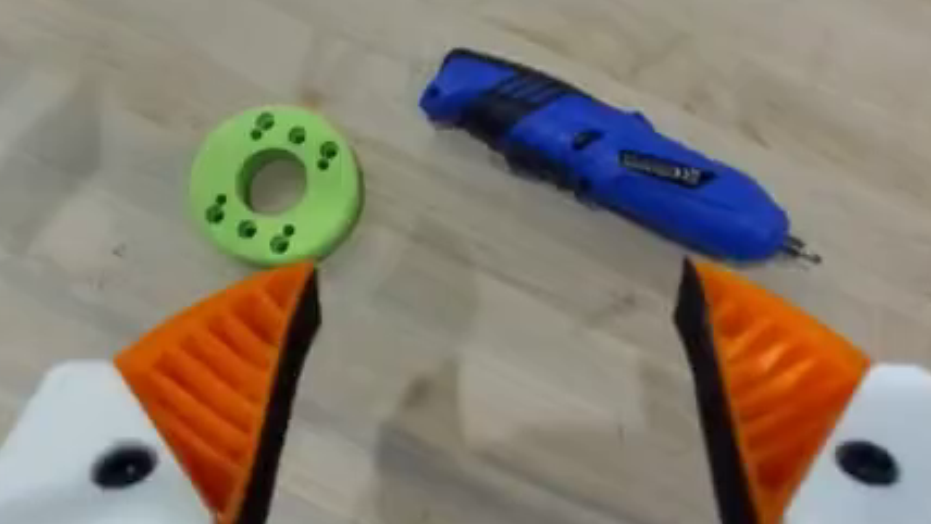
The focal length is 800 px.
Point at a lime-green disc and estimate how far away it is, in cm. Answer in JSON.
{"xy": [279, 131], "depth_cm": 41.7}
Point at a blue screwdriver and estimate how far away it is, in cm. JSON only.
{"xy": [588, 144], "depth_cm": 39.7}
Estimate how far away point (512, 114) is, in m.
0.403
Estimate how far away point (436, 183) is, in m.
0.433
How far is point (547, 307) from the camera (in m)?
0.420
